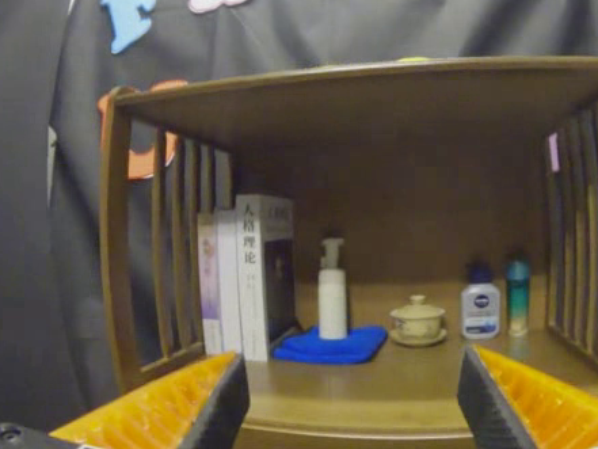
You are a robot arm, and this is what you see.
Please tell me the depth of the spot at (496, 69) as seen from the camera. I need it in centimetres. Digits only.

34.8

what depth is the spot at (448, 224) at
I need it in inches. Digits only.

30.5

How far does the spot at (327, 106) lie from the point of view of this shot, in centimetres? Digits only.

50.1

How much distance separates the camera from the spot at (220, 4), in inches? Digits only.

48.7

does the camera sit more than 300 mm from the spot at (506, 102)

Yes.

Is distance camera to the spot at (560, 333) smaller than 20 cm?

No.

